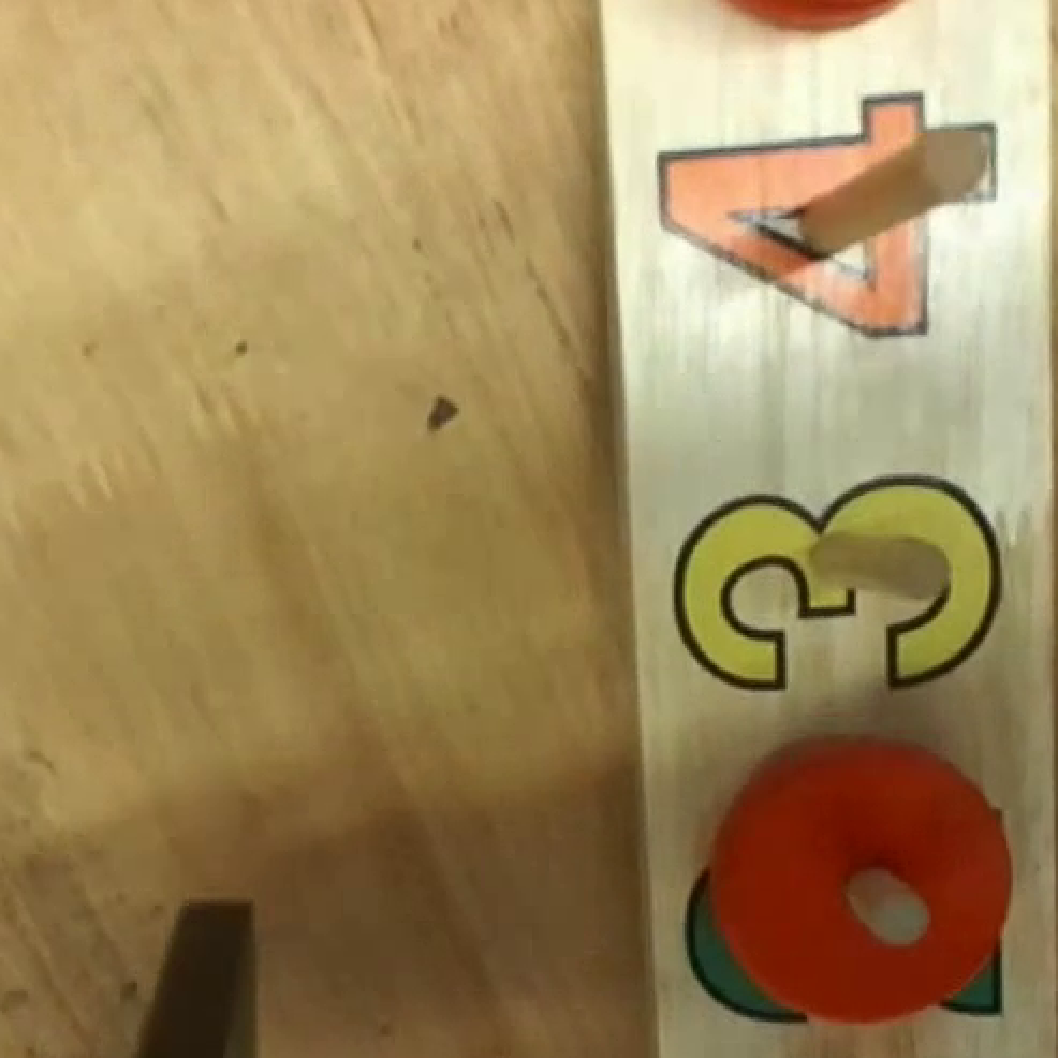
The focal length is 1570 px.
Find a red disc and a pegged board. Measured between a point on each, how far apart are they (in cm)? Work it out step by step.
Red disc: pixel (850, 805), depth ≈ 19.5 cm
Pegged board: pixel (831, 376), depth ≈ 20.3 cm
Gap across the image ≈ 5.5 cm
Depth gap = 20.3 - 19.5 = 0.8 cm
Straight-line distance = √(gap across the image² + depth gap²) = √(5.5² + 0.8²) = 5.6 cm
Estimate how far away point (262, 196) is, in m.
0.204
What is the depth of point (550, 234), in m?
0.205
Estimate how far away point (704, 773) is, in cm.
21.3
